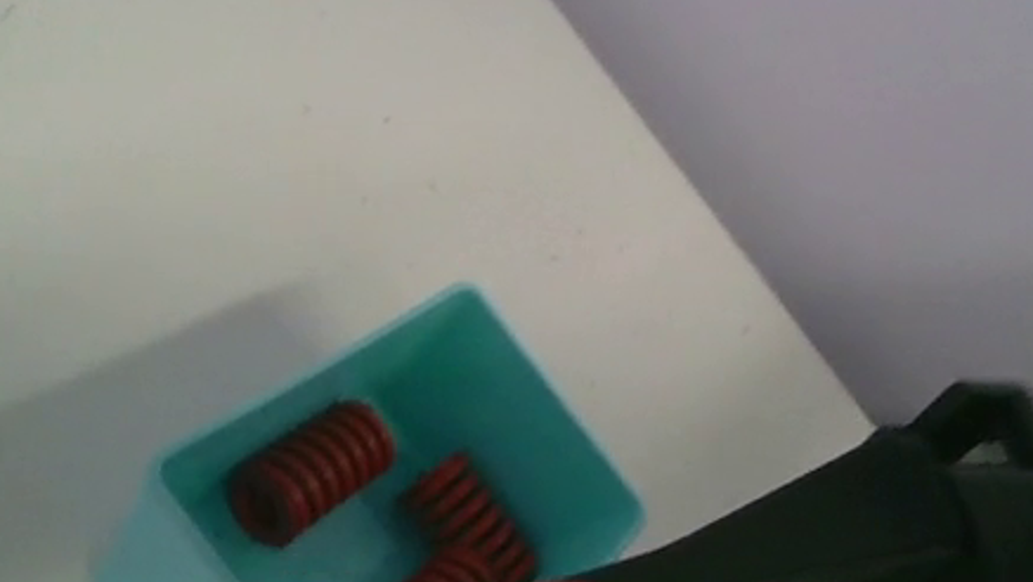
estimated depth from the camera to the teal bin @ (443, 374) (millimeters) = 347
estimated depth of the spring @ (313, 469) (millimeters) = 294
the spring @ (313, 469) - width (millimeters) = 27
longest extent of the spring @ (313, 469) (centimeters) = 6
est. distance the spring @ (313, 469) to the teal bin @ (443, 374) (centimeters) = 7
